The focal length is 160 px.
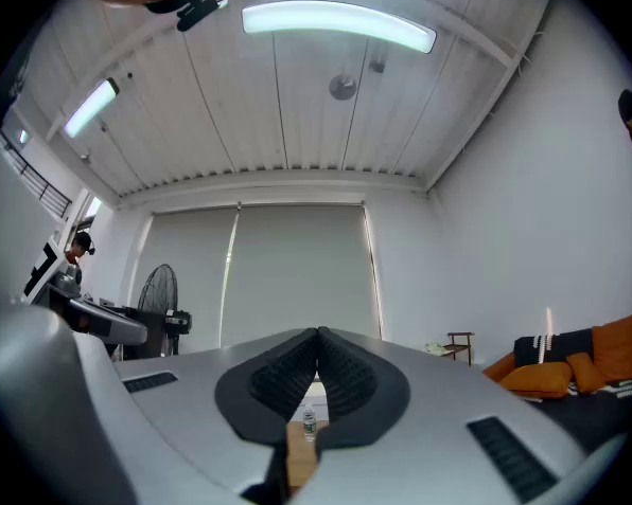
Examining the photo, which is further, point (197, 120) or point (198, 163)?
point (198, 163)

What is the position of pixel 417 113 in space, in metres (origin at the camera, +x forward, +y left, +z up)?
(1.426, -1.285, 1.740)

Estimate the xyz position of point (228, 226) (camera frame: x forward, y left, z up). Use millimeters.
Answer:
(2357, 1391, 413)

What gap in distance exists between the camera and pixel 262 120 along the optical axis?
1.575m

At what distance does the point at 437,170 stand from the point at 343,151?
61.25 inches

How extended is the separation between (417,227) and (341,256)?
4.161ft

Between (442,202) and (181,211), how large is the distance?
15.157 ft

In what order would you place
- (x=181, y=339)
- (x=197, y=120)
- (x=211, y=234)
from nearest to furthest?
(x=197, y=120) < (x=181, y=339) < (x=211, y=234)

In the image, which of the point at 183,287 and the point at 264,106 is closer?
the point at 264,106

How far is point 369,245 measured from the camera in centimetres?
230.8

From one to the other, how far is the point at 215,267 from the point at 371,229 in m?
2.335

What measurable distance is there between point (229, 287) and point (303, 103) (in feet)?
8.128

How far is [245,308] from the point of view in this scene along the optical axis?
1923 millimetres

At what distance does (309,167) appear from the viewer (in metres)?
2.353

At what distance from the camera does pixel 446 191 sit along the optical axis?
6.878ft

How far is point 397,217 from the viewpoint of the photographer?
225.6 centimetres

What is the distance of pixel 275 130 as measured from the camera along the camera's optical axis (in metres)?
1.732

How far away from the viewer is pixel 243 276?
6.795ft

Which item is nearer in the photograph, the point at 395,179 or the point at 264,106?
the point at 264,106

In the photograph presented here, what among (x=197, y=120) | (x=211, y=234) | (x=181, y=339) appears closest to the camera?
(x=197, y=120)

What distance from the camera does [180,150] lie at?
5.688ft

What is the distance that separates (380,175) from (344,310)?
2.203 meters

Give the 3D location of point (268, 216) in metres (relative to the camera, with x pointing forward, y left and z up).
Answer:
(2.427, 0.739, 0.562)
